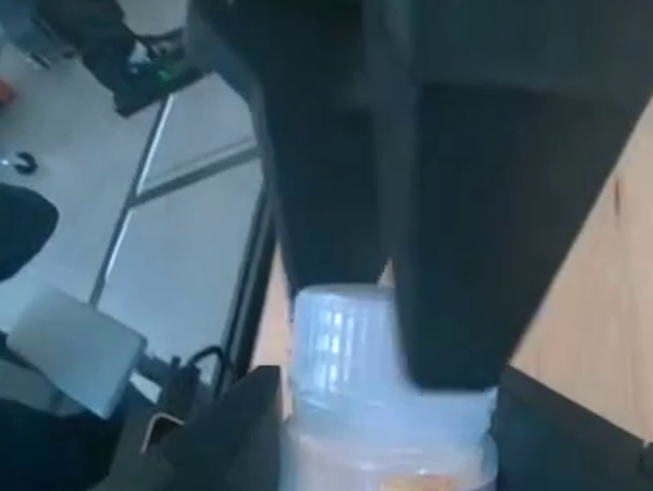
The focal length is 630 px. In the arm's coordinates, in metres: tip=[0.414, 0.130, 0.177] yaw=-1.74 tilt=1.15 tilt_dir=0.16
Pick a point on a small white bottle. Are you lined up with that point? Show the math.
Small white bottle: pixel (389, 443)
Going straight down, the gripper lands at: (390, 405)
Error right in the image ≈ 0.004 m
Error up in the image ≈ -0.011 m
Image right, in the arm's axes = (cos(yaw), sin(yaw)) = (cos(-1.74), sin(-1.74)) = (-0.168, -0.986)
Image up, in the arm's axes = (-sin(yaw), cos(yaw)) = (0.986, -0.168)
Move = error right · image right + error up · image up = 0.004 · (-0.168, -0.986) + (-0.011) · (0.986, -0.168) = (-0.012, -0.002) m
Target = tip + move = (0.414, 0.130) + (-0.012, -0.002) = (0.402, 0.128) m
Distance to move = √((-0.012)² + (-0.002)²) = 0.012 m
Lined up (within 0.02 m)? 0.012 < 0.02, so yes
